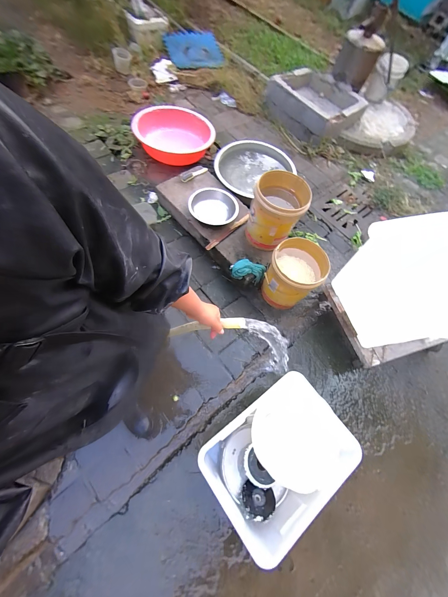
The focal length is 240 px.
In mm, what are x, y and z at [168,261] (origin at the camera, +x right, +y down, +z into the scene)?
(-89, -59, 381)

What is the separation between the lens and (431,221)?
3.388ft

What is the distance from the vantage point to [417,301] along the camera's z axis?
42.08 inches

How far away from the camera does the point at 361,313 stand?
3.920 ft

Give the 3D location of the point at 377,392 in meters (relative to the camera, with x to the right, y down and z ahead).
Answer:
(0.792, 0.483, 1.223)

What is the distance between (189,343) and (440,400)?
1329 millimetres

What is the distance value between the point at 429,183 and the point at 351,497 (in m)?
2.429

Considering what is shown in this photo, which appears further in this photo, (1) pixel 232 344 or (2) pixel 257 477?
(1) pixel 232 344

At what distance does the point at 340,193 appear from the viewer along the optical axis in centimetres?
185.9

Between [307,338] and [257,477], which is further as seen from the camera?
[307,338]

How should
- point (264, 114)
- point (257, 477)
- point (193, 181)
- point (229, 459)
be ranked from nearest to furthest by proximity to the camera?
1. point (257, 477)
2. point (229, 459)
3. point (193, 181)
4. point (264, 114)

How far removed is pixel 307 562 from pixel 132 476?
0.763 m

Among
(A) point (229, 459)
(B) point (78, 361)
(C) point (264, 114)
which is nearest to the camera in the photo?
(B) point (78, 361)

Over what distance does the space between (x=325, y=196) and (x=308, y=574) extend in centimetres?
208.4

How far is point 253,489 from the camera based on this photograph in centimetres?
92.6

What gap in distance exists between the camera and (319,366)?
1.273 metres

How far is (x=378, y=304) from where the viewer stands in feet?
3.772

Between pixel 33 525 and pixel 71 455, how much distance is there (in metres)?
0.228

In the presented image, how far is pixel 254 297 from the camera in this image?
4.668 ft

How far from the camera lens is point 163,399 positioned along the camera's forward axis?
1.182m

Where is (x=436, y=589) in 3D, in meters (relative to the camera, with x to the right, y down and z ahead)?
(0.786, 1.078, 0.880)

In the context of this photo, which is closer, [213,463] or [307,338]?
[213,463]

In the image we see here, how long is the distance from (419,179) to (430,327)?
5.603 ft
